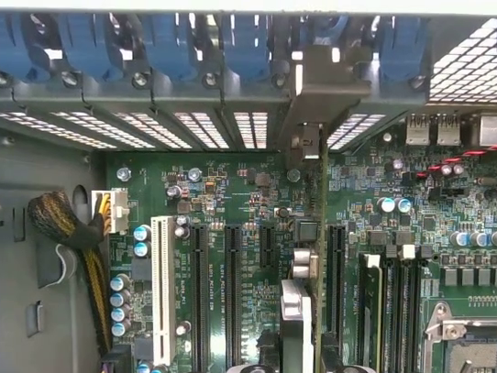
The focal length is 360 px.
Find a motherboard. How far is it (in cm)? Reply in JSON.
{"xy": [241, 182], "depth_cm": 21.7}
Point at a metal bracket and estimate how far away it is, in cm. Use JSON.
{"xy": [308, 100], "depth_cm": 10.5}
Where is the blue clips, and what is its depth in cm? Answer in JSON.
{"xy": [167, 46], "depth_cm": 9.2}
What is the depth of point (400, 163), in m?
0.213
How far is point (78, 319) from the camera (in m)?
0.195
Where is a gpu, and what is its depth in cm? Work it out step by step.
Location: (296, 366)
Opposite edges: (280, 360), (312, 359)
Size in pixels = √((312 − 280)² + (360 − 359)²) = 32 px
True size ≈ 1.2 cm
Distance = focal length × true size / size in pixels = 360 × 1.2 / 32 = 13.5 cm
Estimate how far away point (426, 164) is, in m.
0.218
